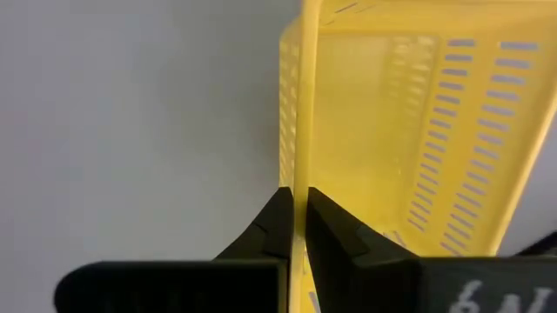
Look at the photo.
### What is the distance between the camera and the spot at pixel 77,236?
Its depth is about 8.2 in.

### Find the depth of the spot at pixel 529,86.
5.4 in, roughly.

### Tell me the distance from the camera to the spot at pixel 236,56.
I'd estimate 6.6 in.

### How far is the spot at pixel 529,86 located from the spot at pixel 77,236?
Straight line: 11.6 in.

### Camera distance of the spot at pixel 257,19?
Estimated at 6.4 in.

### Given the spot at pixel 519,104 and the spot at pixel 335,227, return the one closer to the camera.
It's the spot at pixel 335,227.

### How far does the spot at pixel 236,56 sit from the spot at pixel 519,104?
It's about 6.0 in.

